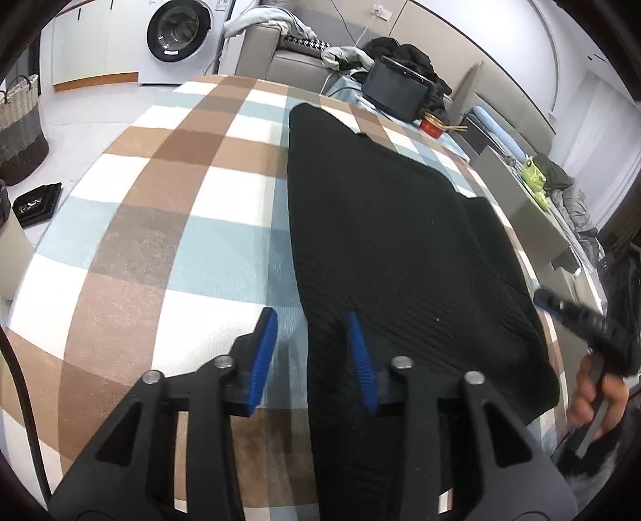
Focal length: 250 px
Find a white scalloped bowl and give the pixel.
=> no white scalloped bowl in view
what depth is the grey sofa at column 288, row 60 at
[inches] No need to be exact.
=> 48in
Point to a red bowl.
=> column 430, row 126
